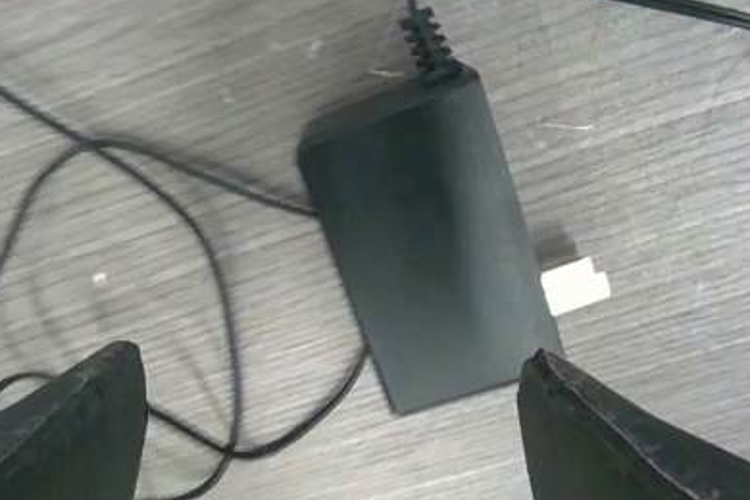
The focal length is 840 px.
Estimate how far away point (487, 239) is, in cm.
18.8
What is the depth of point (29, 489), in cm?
9.4
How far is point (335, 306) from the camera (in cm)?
22.8
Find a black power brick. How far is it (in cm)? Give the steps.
Position in the image: (433, 258)
Edge pixels: (326, 241), (512, 179)
Span in the image = sqrt((512 - 326)^2 + (241 - 179)^2) = 196 px
Real span ≈ 4.4 cm
Depth = focal length * real span / span in the image = 840 * 4.4 / 196 = 18.9 cm
